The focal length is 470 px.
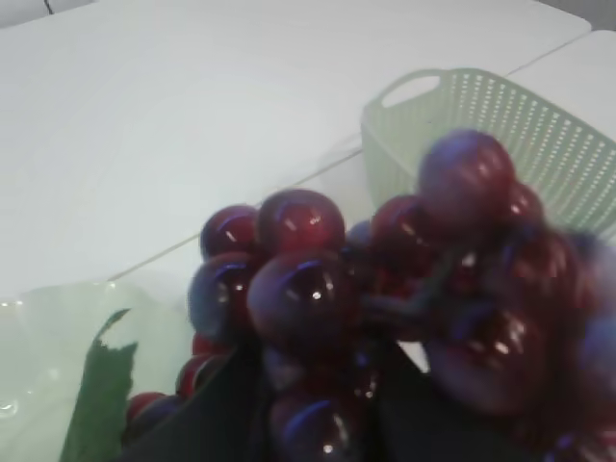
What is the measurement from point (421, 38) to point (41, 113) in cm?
50.9

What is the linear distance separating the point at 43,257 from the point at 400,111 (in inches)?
13.75

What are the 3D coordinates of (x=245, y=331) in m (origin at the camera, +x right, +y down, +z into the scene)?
(-0.013, 0.024, 0.097)

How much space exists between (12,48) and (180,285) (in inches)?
20.80

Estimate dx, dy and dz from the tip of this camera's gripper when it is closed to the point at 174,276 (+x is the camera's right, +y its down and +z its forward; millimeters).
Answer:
(-117, 21, 287)

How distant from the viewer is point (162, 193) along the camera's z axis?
47.7 centimetres

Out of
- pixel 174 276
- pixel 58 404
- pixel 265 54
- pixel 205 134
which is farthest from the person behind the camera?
pixel 265 54

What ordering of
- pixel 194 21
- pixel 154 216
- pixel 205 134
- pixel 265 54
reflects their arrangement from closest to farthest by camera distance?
pixel 154 216, pixel 205 134, pixel 265 54, pixel 194 21

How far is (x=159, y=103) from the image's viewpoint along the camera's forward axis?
23.08 inches

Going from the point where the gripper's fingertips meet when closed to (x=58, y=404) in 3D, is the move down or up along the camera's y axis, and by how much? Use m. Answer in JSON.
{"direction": "down", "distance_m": 0.099}

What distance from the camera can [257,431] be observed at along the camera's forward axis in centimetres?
6.9

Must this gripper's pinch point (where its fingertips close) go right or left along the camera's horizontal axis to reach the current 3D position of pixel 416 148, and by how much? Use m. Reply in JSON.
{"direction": "right", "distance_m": 0.107}

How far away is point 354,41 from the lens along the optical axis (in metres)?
0.676

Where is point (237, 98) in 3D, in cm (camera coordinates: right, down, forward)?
(-8.8, -14.5, 59.0)

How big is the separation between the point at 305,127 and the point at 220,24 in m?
0.292

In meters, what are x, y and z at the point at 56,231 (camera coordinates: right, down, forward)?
(-0.236, 0.015, 0.447)

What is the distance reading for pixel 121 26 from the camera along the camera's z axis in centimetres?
73.0

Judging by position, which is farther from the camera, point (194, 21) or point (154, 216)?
point (194, 21)

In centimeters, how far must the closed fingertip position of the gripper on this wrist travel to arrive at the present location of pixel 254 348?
2.9

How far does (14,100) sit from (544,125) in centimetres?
60.5

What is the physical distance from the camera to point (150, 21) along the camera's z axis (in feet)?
2.417

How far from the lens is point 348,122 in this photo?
1.800ft

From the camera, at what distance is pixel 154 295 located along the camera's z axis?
394 mm

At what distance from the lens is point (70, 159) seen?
1.702 feet

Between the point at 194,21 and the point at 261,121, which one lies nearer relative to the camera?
the point at 261,121

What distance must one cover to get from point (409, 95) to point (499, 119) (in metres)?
0.151

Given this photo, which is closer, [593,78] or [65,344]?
[65,344]
